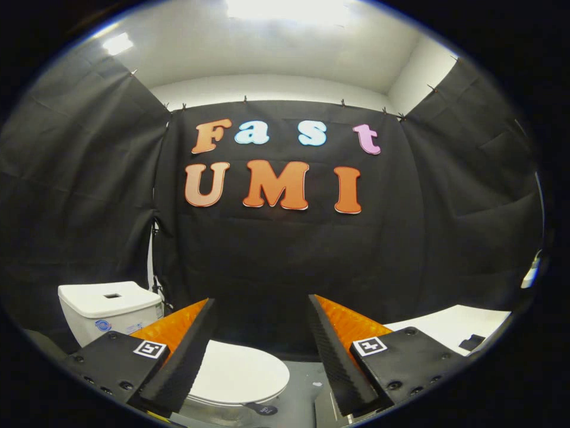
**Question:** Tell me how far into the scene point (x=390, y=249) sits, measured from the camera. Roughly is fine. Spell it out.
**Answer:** One hundred eight centimetres.

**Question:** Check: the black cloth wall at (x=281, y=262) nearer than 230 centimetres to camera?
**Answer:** Yep.

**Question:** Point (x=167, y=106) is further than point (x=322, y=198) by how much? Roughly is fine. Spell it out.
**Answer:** Thirty-two centimetres.

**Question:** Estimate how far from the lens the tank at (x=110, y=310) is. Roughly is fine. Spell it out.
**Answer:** Twenty-nine centimetres.

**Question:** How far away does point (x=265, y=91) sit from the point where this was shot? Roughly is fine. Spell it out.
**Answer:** One hundred forty-five centimetres.

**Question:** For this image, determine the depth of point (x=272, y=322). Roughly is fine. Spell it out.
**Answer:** One hundred eight centimetres.

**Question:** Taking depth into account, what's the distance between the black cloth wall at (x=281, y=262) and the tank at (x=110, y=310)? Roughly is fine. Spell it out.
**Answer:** Ninety-four centimetres.

